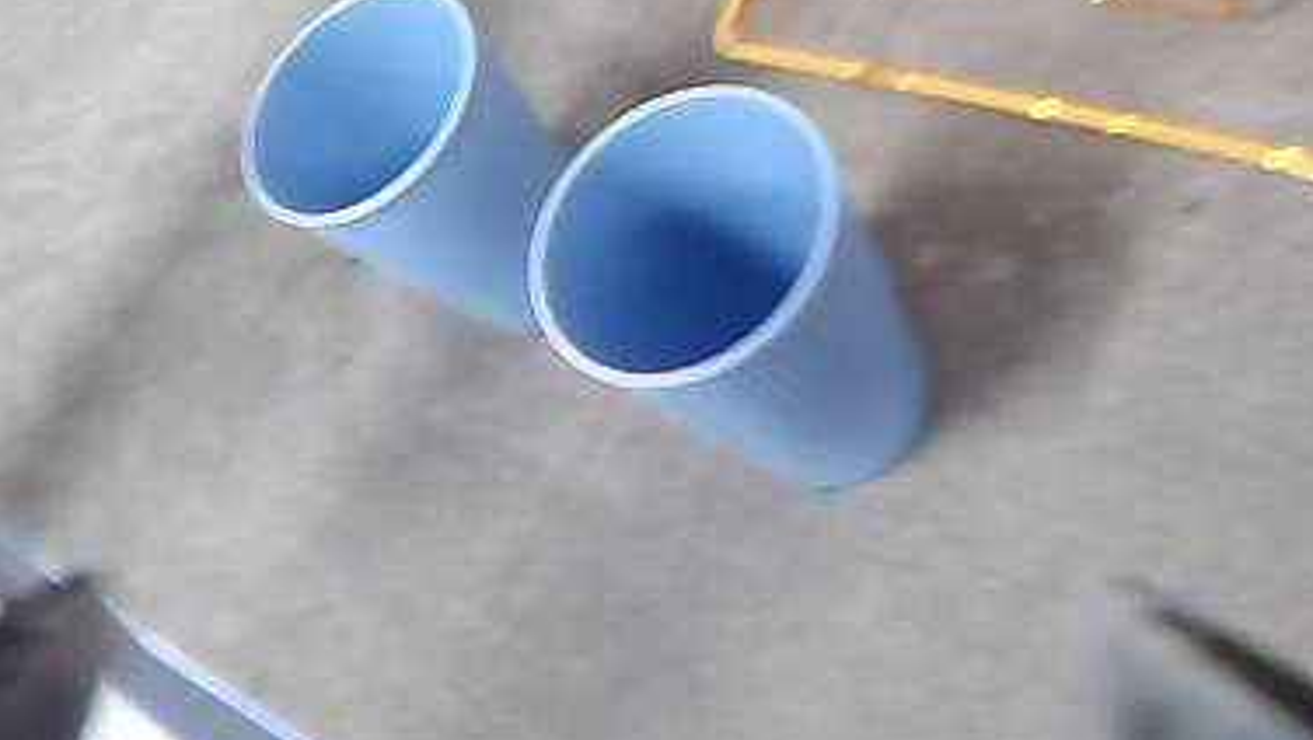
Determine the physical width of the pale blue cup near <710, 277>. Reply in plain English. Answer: To fit around the pale blue cup near <710, 277>, the fingers should spread 7.5 centimeters.
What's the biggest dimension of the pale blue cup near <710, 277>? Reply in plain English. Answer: In the real world, the longest dimension of the pale blue cup near <710, 277> is about 11.3 centimeters.
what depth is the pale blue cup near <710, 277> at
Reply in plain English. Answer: Along the camera's viewing axis, the pale blue cup near <710, 277> is 45.4 centimeters out.
